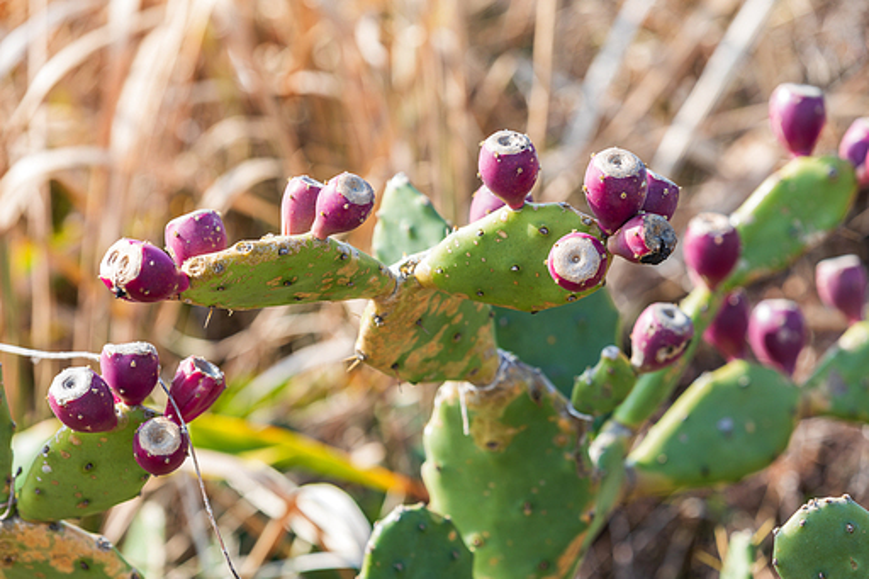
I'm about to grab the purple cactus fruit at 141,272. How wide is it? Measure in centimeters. roughly 3 cm
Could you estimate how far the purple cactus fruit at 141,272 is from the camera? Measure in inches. About 21 in.
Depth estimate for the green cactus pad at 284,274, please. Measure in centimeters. The camera is 57 cm from the green cactus pad at 284,274.
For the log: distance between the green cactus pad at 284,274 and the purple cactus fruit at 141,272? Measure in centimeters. Looks like 7 cm.
